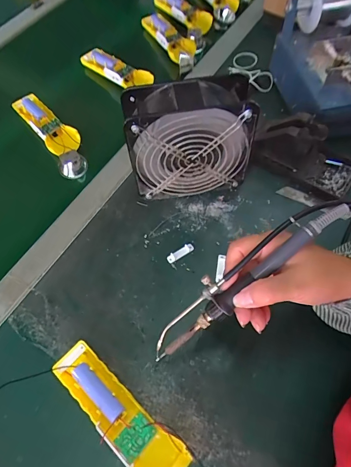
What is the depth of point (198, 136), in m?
0.385
